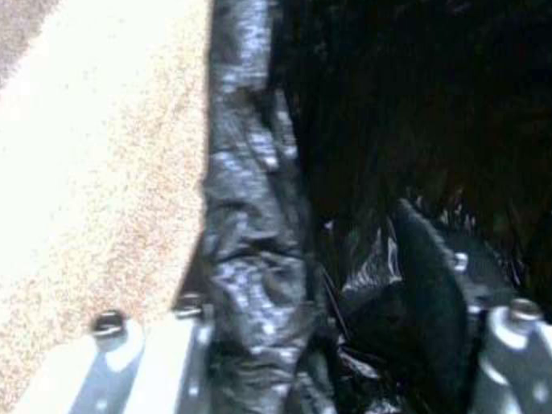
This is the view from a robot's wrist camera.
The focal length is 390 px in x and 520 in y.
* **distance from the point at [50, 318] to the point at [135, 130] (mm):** 142
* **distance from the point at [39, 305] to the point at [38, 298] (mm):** 4
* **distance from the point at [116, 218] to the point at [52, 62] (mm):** 135
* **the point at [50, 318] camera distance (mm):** 332
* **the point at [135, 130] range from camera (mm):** 376
